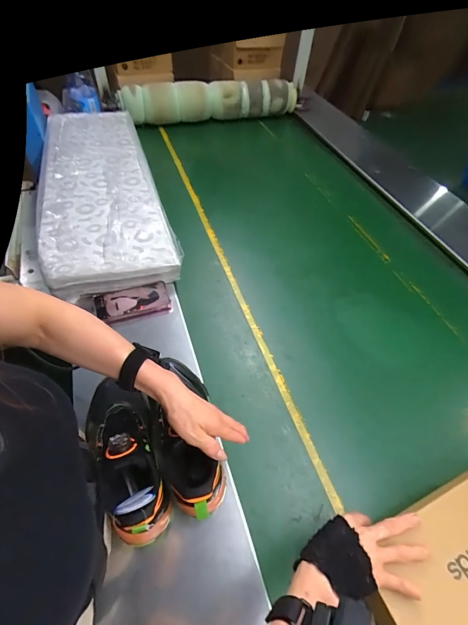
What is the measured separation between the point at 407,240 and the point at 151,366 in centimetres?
97.1

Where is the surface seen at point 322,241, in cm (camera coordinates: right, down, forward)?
(32.5, -26.0, 113.8)

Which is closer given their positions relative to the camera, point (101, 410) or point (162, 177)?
point (101, 410)

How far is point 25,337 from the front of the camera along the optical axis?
1.275ft

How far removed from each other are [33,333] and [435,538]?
571 millimetres

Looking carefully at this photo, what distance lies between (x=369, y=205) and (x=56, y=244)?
94.9 centimetres

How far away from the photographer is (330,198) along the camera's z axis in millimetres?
1198

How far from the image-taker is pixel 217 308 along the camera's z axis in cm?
76.0

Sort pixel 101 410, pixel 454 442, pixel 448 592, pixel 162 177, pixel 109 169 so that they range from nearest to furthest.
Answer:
pixel 448 592, pixel 101 410, pixel 454 442, pixel 109 169, pixel 162 177

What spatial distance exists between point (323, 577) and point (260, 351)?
404 mm

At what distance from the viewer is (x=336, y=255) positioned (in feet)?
3.703

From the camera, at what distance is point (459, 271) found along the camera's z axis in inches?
31.92

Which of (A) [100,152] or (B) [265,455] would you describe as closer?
(B) [265,455]

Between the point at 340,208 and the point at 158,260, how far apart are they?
0.656m

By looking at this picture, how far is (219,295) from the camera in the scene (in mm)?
785

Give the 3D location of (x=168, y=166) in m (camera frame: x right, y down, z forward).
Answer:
(-0.252, -0.560, 1.188)

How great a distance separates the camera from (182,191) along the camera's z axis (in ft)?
3.544

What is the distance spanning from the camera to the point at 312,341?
31.47 inches

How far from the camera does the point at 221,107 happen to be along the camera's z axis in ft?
4.789

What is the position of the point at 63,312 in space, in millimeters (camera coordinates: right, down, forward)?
(-216, 0, 395)

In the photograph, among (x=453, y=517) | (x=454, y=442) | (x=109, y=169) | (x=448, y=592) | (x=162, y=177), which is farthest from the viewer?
(x=162, y=177)

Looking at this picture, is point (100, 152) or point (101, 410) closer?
point (101, 410)

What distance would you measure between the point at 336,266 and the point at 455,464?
2.360 ft
